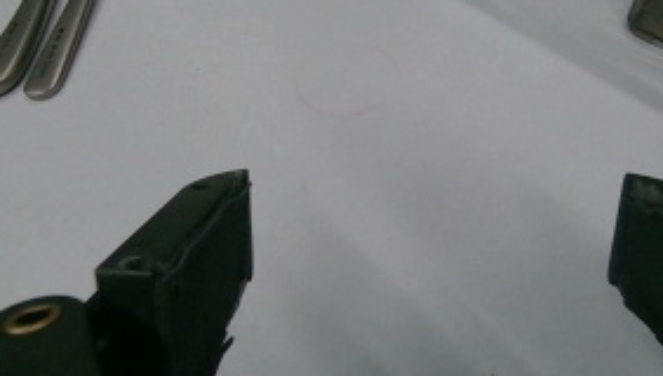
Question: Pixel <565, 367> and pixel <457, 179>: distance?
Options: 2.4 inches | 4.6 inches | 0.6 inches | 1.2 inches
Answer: 2.4 inches

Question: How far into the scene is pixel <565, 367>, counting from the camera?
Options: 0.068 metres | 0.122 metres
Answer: 0.122 metres

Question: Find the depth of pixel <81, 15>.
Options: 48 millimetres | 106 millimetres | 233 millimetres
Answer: 233 millimetres

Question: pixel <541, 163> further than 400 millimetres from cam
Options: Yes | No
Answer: No

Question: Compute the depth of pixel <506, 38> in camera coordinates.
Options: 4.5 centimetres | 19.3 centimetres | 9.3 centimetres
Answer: 19.3 centimetres

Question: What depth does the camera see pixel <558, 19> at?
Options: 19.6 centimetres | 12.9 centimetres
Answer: 19.6 centimetres

